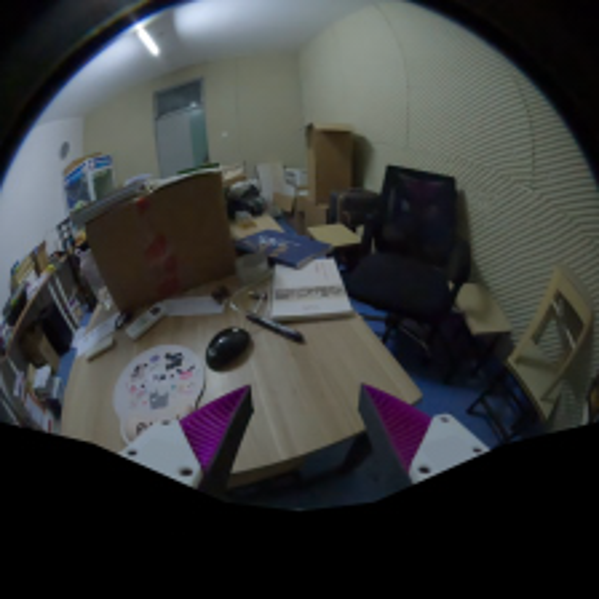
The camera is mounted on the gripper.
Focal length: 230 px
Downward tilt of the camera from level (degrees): 38
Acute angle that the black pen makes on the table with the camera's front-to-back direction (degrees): 53
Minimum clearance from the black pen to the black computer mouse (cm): 4.4
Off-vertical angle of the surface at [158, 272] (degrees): 1
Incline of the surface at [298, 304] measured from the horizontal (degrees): 1
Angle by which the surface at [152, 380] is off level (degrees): 1
